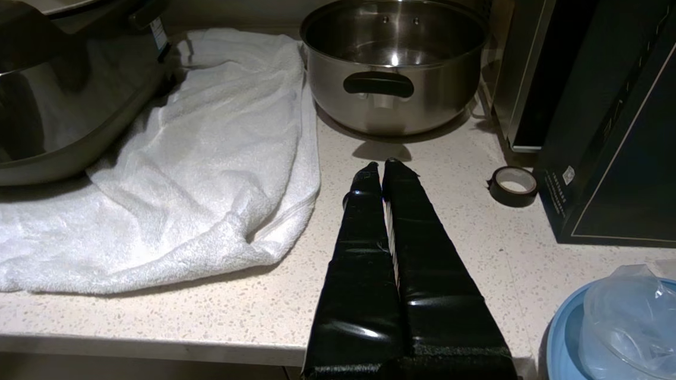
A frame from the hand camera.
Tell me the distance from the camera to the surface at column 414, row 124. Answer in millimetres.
It's roughly 490mm from the lens.

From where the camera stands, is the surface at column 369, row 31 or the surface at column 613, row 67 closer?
The surface at column 613, row 67, by the look of it.

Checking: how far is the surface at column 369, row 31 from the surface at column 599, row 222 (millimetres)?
Estimated: 436mm.

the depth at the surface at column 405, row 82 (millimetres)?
390mm, roughly.

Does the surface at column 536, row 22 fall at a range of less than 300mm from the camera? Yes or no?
No.

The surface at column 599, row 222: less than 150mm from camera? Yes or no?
No.

